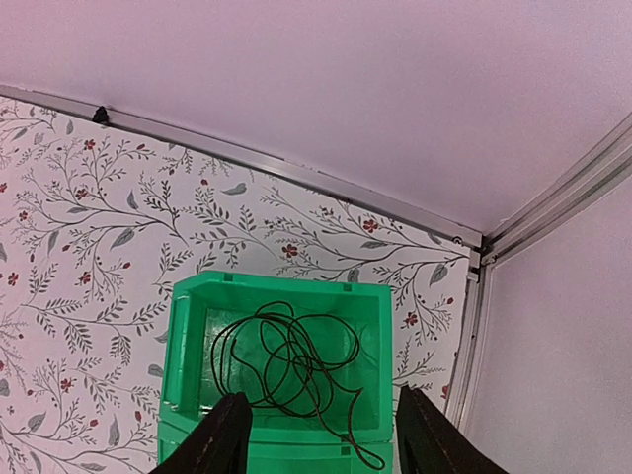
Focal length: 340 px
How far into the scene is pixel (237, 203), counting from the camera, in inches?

About 13.9 in

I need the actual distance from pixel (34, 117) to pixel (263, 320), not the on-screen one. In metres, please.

About 0.463 m

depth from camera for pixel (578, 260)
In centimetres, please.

About 25.3 cm

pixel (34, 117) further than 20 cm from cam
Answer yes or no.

Yes

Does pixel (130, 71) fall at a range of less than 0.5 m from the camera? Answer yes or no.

Yes

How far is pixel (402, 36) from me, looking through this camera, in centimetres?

About 21.9 cm

